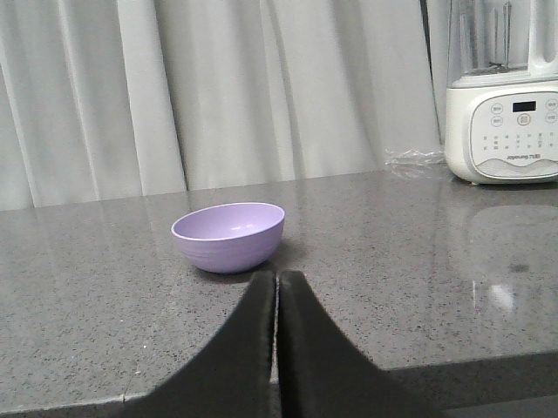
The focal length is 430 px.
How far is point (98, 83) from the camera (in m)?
0.88
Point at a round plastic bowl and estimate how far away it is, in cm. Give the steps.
Position in the image: (229, 239)
Edge pixels: (179, 247), (281, 230)
Apparent size = √((281 − 179)² + (247 − 230)²) = 103 px
Real size ≈ 11.4 cm
Depth = focal length × real size / apparent size = 430 × 11.4 / 103 = 47.6 cm
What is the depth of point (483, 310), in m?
0.38
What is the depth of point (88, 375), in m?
0.35
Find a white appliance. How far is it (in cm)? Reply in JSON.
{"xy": [502, 74], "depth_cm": 70.1}
